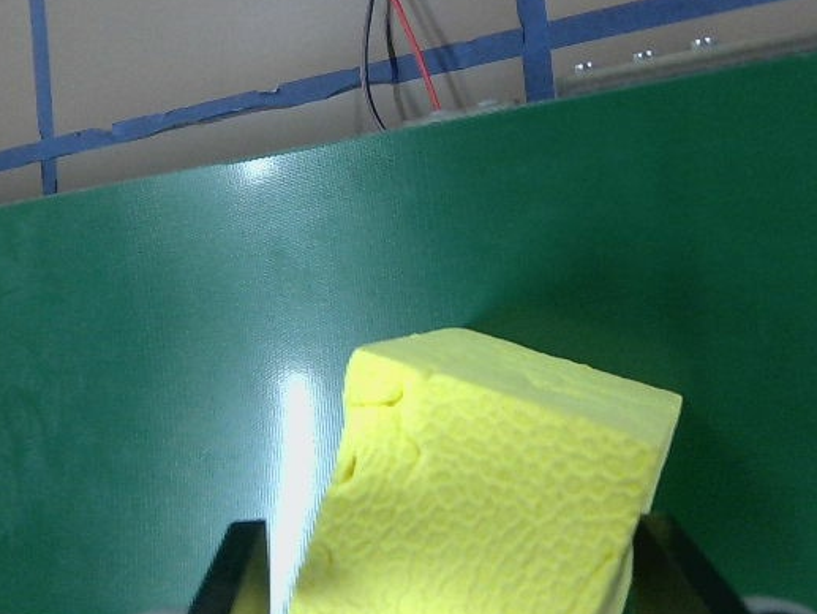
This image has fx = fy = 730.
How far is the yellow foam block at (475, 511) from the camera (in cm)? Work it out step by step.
True size ≈ 5.8 cm
Opposite edges: (336, 471), (627, 556)
Size in the image = sqrt((627 - 336)^2 + (556 - 471)^2) = 303 px
Depth = focal length * true size / size in the image = 730 * 5.8 / 303 = 14.0 cm
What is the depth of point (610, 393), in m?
0.164
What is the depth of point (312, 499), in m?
0.220
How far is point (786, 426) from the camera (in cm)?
17.4
